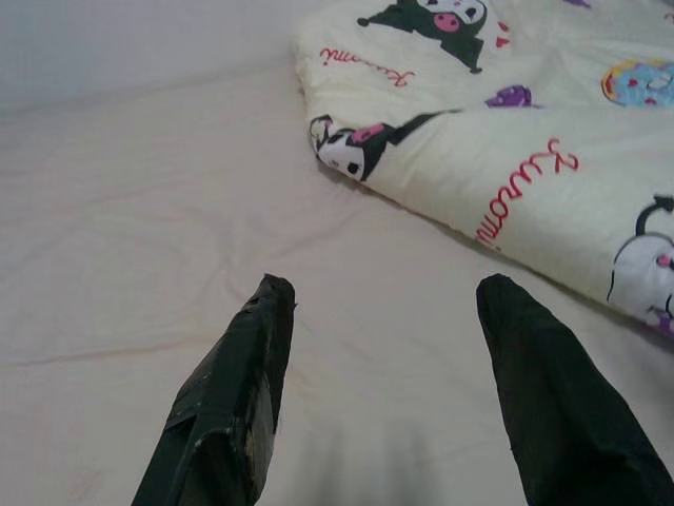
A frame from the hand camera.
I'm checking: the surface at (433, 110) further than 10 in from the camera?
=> Yes.
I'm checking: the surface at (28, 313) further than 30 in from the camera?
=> No.
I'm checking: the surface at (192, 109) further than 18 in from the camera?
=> Yes.
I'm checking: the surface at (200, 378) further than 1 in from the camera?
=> Yes.
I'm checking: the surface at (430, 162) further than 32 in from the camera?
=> No.
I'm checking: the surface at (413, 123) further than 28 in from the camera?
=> No.
